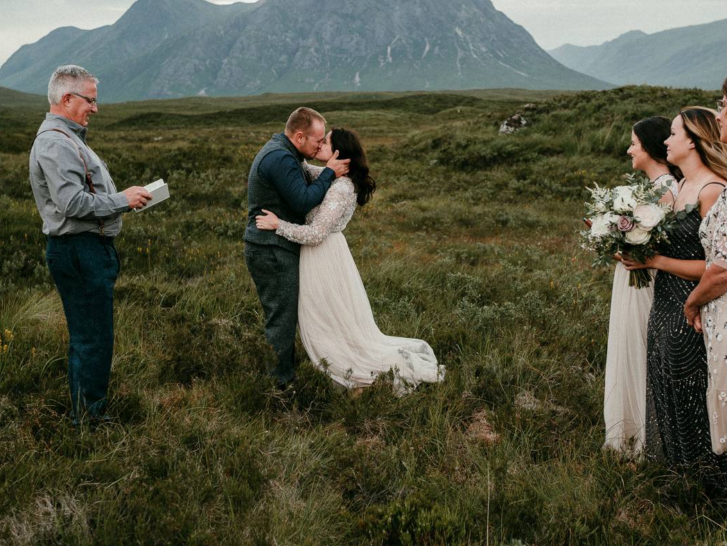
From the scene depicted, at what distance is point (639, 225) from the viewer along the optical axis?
3.70 m

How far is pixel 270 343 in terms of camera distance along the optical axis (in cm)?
554

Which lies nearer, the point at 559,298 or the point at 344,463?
the point at 344,463

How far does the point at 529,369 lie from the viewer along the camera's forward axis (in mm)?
5431

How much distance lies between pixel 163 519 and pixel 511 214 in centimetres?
1157

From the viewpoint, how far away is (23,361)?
16.4 ft

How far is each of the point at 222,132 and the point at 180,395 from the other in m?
36.9

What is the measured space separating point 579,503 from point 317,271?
285cm

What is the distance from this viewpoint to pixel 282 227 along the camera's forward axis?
500 centimetres

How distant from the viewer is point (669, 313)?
377cm

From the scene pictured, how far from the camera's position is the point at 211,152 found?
20.1 m

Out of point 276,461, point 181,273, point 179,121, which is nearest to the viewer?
point 276,461

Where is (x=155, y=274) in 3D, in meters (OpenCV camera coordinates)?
(-3.06, 0.02, 8.55)

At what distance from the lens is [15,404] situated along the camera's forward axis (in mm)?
4545

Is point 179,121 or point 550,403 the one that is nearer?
point 550,403

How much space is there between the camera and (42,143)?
4058mm

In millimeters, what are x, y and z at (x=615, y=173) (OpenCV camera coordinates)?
(7465, -2960, 16724)

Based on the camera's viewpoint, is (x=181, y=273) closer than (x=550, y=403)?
No

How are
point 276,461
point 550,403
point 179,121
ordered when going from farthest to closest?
point 179,121, point 550,403, point 276,461

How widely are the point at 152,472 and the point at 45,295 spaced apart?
4430mm

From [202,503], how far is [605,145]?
19.1m

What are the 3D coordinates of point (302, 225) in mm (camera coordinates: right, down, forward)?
(-539, -421, 5113)

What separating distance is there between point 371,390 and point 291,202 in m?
1.80
